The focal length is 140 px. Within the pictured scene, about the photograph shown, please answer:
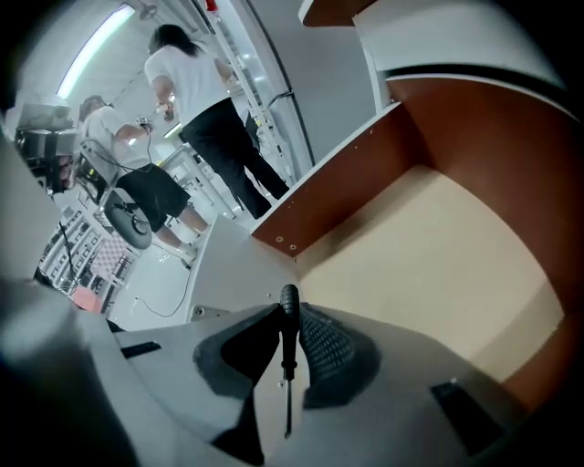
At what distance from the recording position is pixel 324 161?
6.15 inches

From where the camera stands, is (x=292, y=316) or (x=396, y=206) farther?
(x=396, y=206)

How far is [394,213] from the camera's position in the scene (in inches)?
6.46

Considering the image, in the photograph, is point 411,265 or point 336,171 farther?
point 336,171

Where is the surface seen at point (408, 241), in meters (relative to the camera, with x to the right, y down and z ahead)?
(0.141, 0.008, 0.137)

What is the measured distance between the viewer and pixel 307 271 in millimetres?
229

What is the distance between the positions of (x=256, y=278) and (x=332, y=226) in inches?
5.74

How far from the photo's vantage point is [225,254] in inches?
6.21

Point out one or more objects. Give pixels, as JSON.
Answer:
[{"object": "open drawer", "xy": [429, 265]}, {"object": "screwdriver", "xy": [288, 345]}]

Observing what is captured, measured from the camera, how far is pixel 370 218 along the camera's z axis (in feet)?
0.624

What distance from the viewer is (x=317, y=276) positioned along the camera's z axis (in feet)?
0.688

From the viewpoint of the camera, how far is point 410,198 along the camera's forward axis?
0.155 m

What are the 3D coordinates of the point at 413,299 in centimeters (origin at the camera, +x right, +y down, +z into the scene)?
(12.6, 6.6, 10.6)

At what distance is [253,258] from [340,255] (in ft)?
0.416

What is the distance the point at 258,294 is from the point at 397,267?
0.167 m

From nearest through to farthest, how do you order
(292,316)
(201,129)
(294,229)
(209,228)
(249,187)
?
(292,316) < (294,229) < (201,129) < (249,187) < (209,228)

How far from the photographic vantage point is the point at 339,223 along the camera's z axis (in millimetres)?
227

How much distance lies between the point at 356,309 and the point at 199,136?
92.0 centimetres
